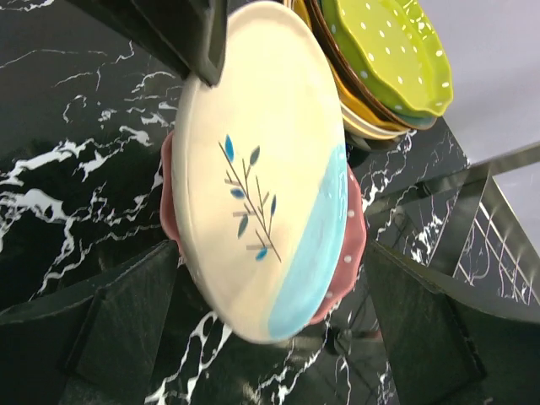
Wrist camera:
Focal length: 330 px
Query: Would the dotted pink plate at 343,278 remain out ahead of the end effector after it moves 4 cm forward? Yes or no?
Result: Yes.
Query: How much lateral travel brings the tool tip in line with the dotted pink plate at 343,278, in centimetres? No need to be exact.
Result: It comes to 6 cm to the right.
